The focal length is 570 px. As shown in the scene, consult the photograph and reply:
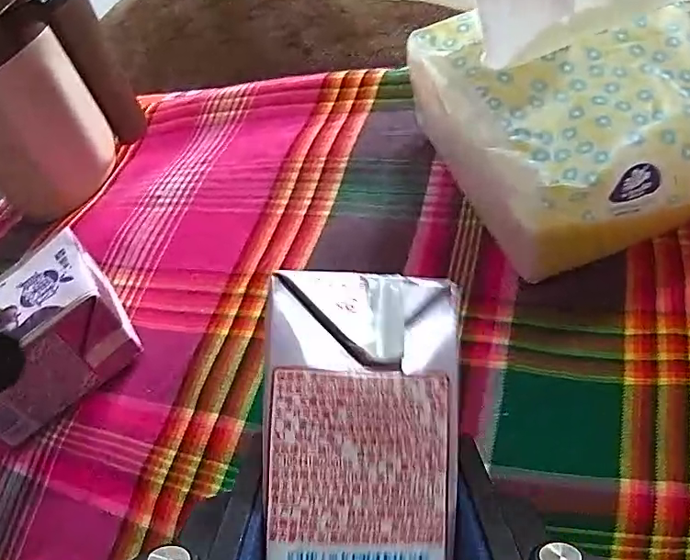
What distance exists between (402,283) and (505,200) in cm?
7.3

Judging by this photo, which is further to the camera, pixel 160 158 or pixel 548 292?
pixel 160 158

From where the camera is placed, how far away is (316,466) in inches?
3.65

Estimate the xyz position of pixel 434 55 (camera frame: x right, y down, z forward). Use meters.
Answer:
(0.031, -0.079, 0.187)

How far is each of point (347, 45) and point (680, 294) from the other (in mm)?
331

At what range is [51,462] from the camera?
17.9 cm

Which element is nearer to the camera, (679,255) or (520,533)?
(520,533)

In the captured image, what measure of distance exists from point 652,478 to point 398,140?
0.167m

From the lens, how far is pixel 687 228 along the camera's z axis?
172 mm

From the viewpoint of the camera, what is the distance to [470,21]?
0.194m

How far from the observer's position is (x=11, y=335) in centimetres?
15.7

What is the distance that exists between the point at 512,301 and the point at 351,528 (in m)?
0.106

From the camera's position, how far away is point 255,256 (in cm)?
21.7

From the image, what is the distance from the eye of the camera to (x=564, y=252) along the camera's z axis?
0.165 m

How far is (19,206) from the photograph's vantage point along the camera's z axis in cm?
28.0

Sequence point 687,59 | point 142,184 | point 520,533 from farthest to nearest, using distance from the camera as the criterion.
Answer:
point 142,184
point 687,59
point 520,533

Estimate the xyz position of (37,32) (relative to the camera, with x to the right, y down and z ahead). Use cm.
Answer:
(-14.9, -12.2, 22.7)
